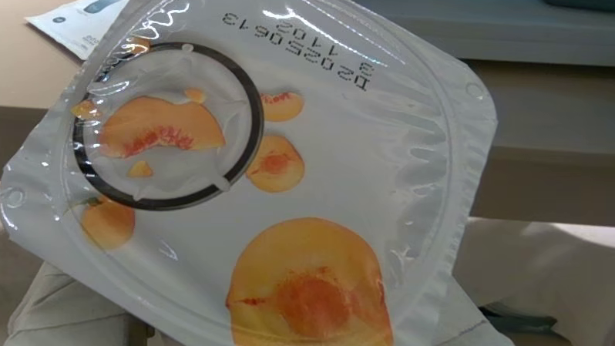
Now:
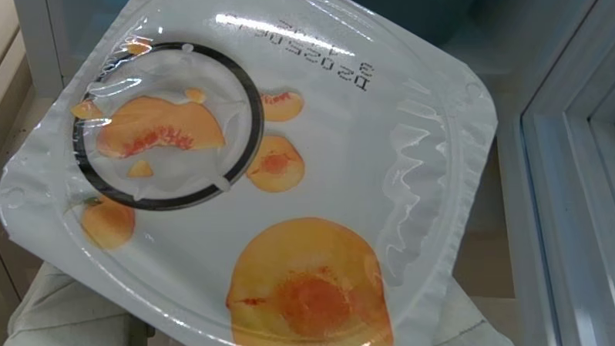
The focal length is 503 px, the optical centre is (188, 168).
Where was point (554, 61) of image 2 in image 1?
out of view
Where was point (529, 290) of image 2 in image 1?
out of view
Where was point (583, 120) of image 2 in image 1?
out of view
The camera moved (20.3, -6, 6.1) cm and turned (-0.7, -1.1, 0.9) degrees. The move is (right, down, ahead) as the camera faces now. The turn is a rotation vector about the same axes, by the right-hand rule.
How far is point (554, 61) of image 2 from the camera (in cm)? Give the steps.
Match in image 1: out of view, so can't triangulate
Depth ≈ 29.6 cm
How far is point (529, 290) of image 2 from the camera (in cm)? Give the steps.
Match in image 1: out of view, so can't triangulate
Depth ≈ 24.8 cm
